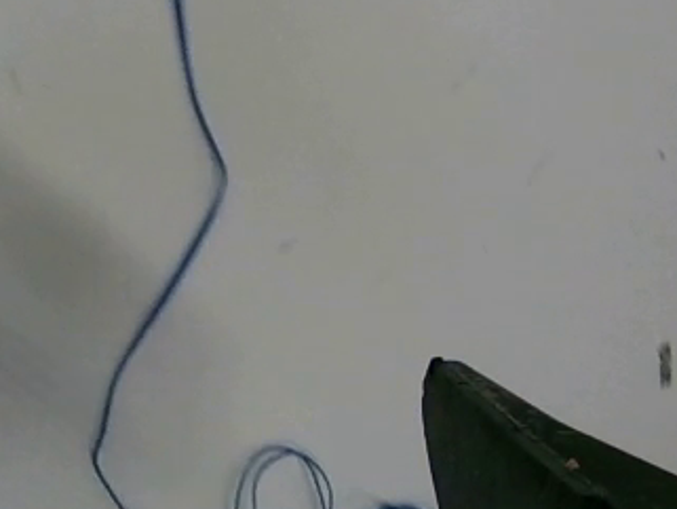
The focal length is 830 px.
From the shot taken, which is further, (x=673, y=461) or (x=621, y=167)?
(x=673, y=461)

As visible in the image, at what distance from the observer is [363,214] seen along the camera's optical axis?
13.03 inches

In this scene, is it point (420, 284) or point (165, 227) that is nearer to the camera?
point (165, 227)

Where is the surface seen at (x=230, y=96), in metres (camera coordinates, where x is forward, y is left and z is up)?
(0.283, 0.037, 0.054)

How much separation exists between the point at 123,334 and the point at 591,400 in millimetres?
277

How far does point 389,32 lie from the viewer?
1.041 ft

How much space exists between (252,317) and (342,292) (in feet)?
0.138

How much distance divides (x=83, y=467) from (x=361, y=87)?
0.564 feet

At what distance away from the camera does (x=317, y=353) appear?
0.334m

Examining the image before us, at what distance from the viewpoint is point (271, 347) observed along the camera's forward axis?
0.320 meters

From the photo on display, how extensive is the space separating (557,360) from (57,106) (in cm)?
28.4

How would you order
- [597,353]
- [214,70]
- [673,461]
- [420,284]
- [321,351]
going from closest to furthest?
[214,70], [321,351], [420,284], [597,353], [673,461]

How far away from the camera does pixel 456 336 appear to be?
15.00 inches

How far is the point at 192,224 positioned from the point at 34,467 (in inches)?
3.92

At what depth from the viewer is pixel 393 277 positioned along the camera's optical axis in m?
0.349

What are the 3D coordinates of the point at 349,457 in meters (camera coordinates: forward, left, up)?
(0.360, -0.004, -0.088)

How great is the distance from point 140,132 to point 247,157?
0.042 m

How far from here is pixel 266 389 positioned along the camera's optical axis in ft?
1.060

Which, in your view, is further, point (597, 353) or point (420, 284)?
point (597, 353)

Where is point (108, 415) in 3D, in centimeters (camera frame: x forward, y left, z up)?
(28.4, 8.1, -5.7)

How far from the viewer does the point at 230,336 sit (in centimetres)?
30.7

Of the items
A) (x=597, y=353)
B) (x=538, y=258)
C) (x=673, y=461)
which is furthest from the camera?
(x=673, y=461)

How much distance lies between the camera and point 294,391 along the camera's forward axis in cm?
33.2
